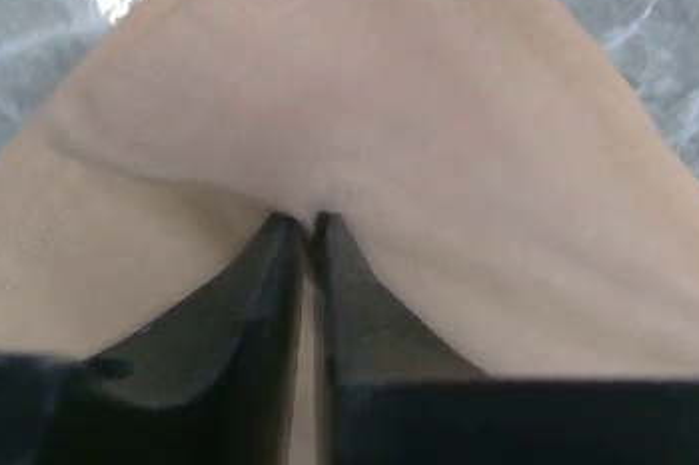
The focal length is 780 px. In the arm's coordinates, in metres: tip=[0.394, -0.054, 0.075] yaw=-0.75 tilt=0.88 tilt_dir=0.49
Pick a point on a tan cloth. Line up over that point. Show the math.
Tan cloth: pixel (370, 60)
Spot straight below the gripper: (239, 189)
Offset right in the picture ≈ 0.034 m
Offset up in the picture ≈ 0.033 m
Picture right, in the arm's axes = (cos(yaw), sin(yaw)) = (cos(-0.75), sin(-0.75)) = (0.732, -0.682)
Picture up, in the arm's axes = (-sin(yaw), cos(yaw)) = (0.682, 0.732)
Move = offset right * picture right + offset up * picture up = 0.034 * (0.732, -0.682) + 0.033 * (0.682, 0.732) = (0.047, 0.001) m
Target = tip + move = (0.394, -0.054) + (0.047, 0.001) = (0.441, -0.053) m
Distance to move = sqrt(0.047^2 + 0.001^2) = 0.047 m
Lined up already (within 0.02 m)? 0.047 >= 0.02, so no
